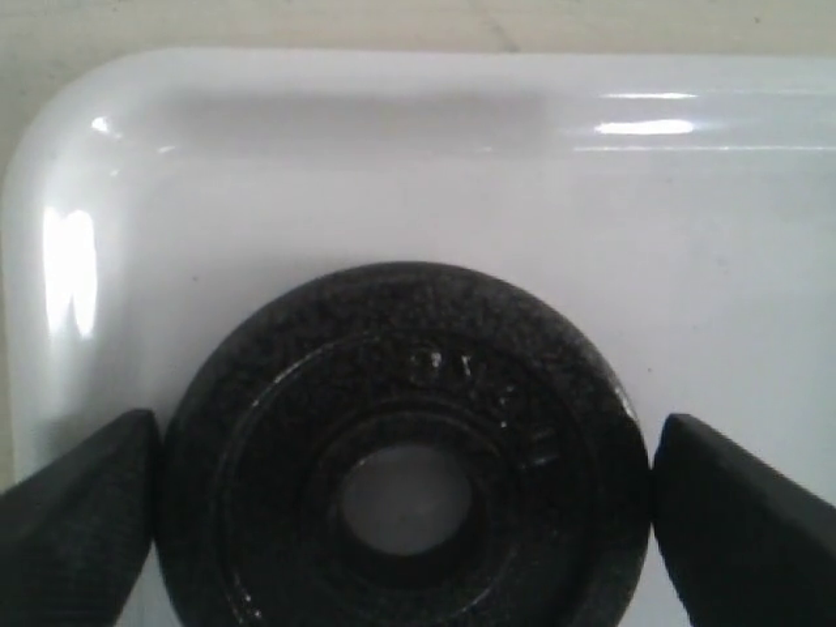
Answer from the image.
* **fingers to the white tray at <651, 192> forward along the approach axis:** 0.023 metres
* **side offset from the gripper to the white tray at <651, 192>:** right 0.047 metres
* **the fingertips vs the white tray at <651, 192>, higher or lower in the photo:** lower
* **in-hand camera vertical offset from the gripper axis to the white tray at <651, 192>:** up 0.045 metres
